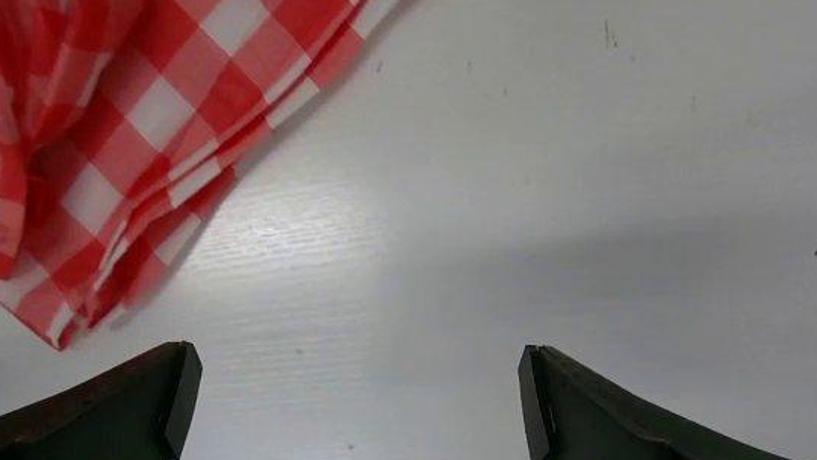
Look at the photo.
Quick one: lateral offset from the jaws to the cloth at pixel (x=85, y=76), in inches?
left: 6
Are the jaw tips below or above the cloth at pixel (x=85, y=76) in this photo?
below
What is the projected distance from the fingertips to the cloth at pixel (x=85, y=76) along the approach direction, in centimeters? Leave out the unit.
19
